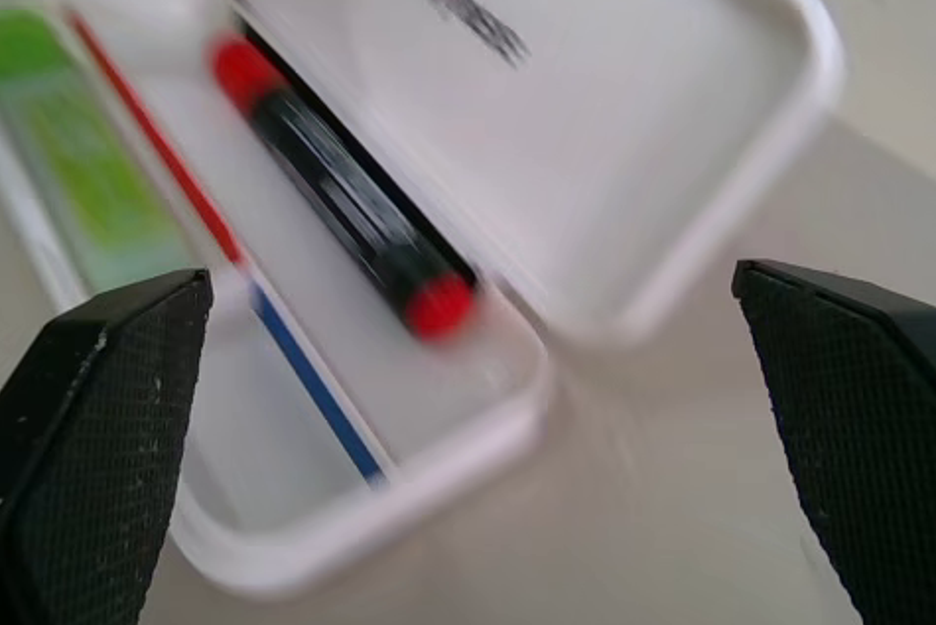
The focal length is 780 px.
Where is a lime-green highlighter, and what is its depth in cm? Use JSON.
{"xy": [117, 225], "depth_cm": 19.1}
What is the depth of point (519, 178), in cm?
20.2
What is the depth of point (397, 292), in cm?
19.3
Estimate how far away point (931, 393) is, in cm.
6.5
